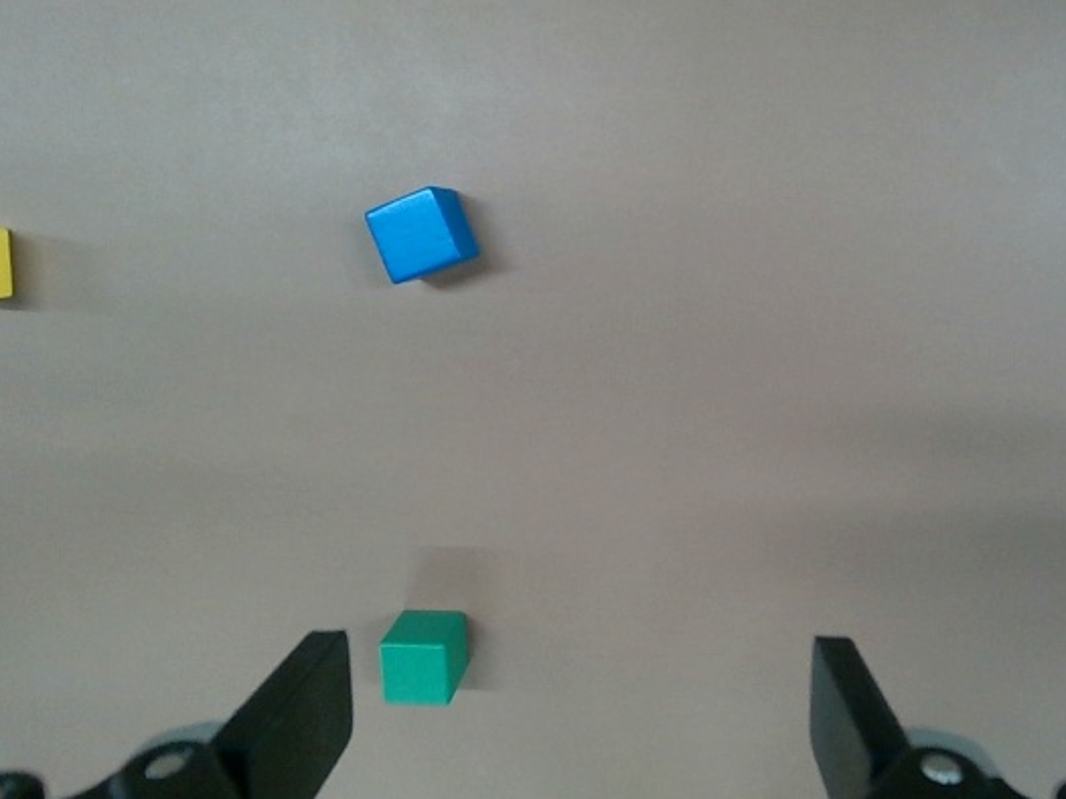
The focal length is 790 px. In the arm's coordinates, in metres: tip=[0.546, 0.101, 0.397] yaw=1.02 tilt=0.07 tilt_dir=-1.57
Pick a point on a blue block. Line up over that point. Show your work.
Blue block: pixel (422, 234)
Spot straight below the gripper: (656, 367)
Gap right in the picture: about -0.148 m
Gap up in the picture: about 0.094 m
Picture right, in the arm's axes = (cos(yaw), sin(yaw)) = (cos(1.02), sin(1.02)) = (0.523, 0.852)
Picture up, in the arm's axes = (-sin(yaw), cos(yaw)) = (-0.852, 0.523)
Move = gap right * picture right + gap up * picture up = -0.148 * (0.523, 0.852) + 0.094 * (-0.852, 0.523) = (-0.157, -0.077) m
New position = tip + move = (0.546, 0.101) + (-0.157, -0.077) = (0.389, 0.024) m
Length of the move = sqrt((-0.157)^2 + (-0.077)^2) = 0.175 m
Lined up before moving (within 0.02 m)? 0.175 >= 0.02, so no
